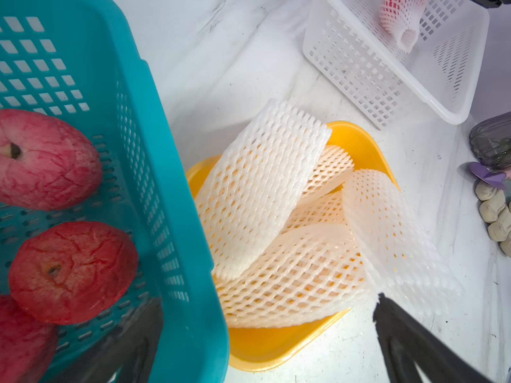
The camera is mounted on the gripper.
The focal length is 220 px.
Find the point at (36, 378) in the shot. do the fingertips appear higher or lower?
higher

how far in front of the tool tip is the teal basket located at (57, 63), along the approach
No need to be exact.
13 cm

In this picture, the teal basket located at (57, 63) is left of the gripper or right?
left

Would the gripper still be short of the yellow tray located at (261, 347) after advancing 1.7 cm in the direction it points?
yes

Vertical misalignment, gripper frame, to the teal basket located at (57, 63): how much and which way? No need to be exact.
up: 9 cm

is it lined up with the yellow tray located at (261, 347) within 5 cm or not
no

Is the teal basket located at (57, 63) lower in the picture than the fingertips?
no

